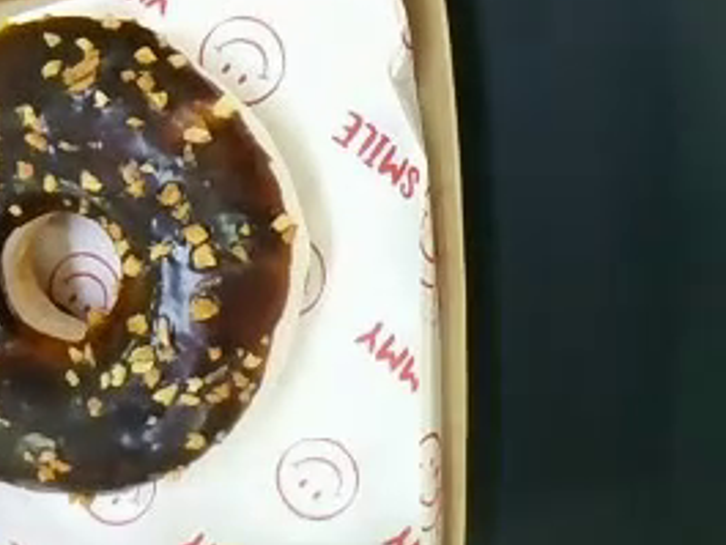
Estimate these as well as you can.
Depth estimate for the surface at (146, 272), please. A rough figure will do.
7 inches
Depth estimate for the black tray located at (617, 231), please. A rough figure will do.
8 inches
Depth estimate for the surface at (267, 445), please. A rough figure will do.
8 inches
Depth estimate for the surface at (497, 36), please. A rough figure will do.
8 inches
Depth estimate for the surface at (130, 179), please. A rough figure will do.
7 inches
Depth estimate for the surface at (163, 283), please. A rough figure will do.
7 inches
